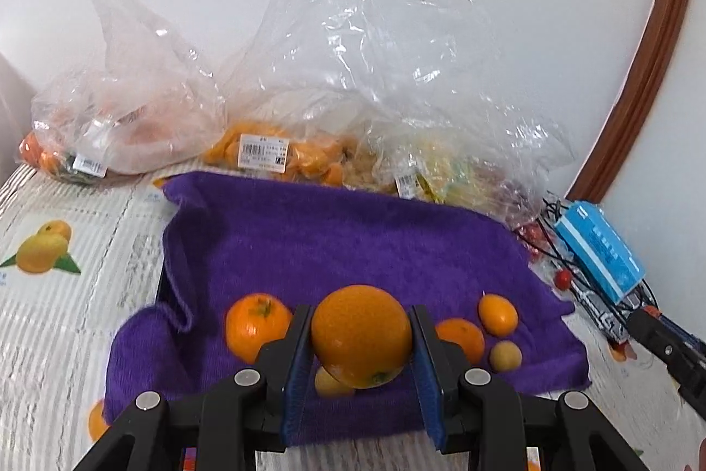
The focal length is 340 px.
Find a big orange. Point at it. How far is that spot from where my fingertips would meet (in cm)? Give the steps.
Where the fingertips would meet: at (360, 316), depth ≈ 13.1 cm
Big orange: at (360, 335), depth ≈ 9.5 cm
Ahead = object depth - fingertip depth = 9.5 - 13.1 = -3.6 cm
Right of the fingertips ≈ 0.0 cm
Down from the fingertips ≈ -0.4 cm
Total distance = √(ahead² + right² + down²) = √((-3.6)² + 0.0² + (-0.4)²) = 3.6 cm
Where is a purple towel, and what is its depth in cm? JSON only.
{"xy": [343, 243], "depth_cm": 31.3}
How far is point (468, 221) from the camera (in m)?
0.373
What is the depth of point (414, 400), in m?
0.174
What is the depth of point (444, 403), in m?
0.069
